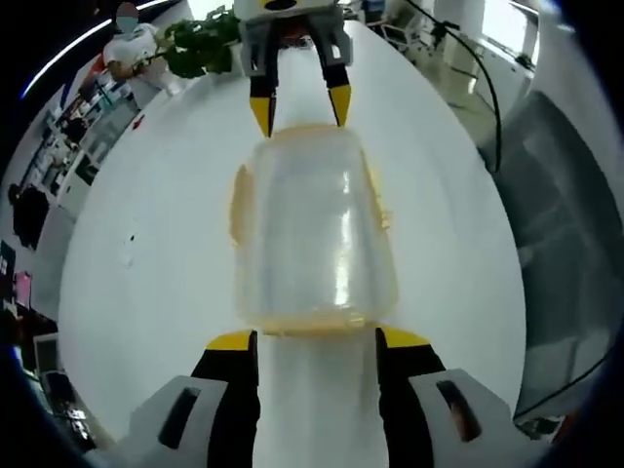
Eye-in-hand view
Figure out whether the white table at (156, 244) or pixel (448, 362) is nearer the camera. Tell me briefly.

pixel (448, 362)

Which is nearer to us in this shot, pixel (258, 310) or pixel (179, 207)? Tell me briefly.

Pixel (258, 310), I think.

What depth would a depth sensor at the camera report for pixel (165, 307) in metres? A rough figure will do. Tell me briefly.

About 0.20 metres.

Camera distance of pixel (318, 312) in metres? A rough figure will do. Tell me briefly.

Close to 0.18 metres.

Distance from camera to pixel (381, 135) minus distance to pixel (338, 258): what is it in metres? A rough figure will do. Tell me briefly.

It's 0.07 metres deeper.

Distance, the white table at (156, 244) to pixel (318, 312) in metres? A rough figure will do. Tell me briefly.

They're about 0.25 metres apart.

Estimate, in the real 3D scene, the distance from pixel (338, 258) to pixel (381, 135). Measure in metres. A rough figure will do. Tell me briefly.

Roughly 0.20 metres in a straight line.

